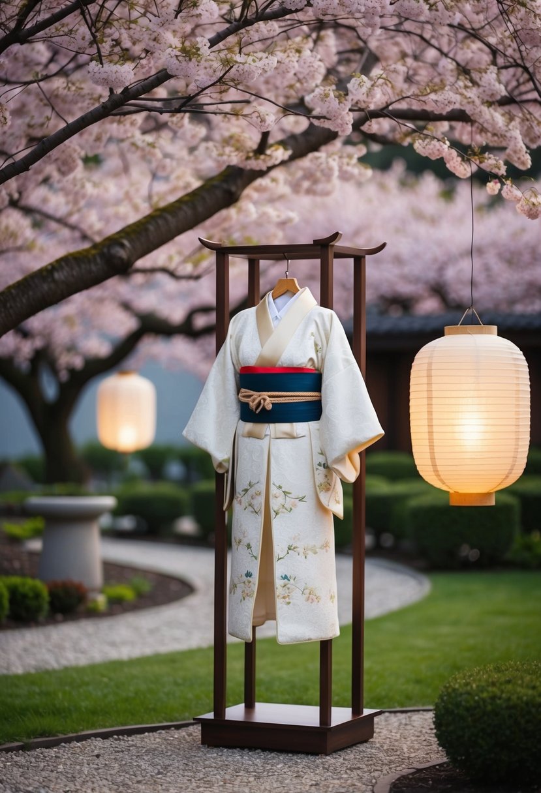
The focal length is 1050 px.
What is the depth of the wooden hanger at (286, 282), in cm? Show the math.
Endpoints: (284, 253), (284, 295)
True span ≈ 18.1 cm
Apparent span = 295 − 253 = 42 px
Depth = focal length × true span / apparent span = 1050 × 18.1 / 42 = 452.5 cm
